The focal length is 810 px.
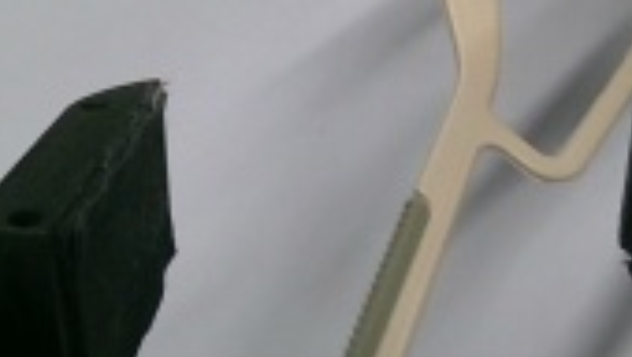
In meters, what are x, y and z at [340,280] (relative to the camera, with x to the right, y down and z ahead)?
(0.008, 0.032, 0.255)

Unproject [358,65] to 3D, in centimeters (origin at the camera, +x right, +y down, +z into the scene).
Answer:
(1.6, -4.3, 30.1)

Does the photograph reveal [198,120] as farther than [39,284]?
Yes

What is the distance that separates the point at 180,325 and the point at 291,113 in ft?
0.281

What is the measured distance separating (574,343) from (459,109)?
10.3 centimetres

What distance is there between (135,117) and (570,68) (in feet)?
0.775

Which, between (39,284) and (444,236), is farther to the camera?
(444,236)

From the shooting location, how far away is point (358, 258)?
259 mm

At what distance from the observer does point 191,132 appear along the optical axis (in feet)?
0.932

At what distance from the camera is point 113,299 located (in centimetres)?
8.7

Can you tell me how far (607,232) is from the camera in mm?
264

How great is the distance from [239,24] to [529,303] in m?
0.150

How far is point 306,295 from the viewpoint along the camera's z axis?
0.252 metres

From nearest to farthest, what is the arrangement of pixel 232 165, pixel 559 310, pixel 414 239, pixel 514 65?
1. pixel 414 239
2. pixel 559 310
3. pixel 232 165
4. pixel 514 65

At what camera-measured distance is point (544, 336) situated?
24.5 cm

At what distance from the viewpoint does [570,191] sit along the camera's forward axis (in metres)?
0.272

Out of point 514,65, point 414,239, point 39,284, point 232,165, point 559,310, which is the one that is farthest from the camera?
point 514,65

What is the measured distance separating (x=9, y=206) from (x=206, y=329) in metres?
0.173

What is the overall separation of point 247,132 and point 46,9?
3.93 inches

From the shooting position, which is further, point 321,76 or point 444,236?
point 321,76

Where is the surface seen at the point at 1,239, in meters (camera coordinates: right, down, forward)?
(-0.028, 0.005, 0.074)

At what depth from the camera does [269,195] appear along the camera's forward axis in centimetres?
27.1

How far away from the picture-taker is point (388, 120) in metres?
0.287
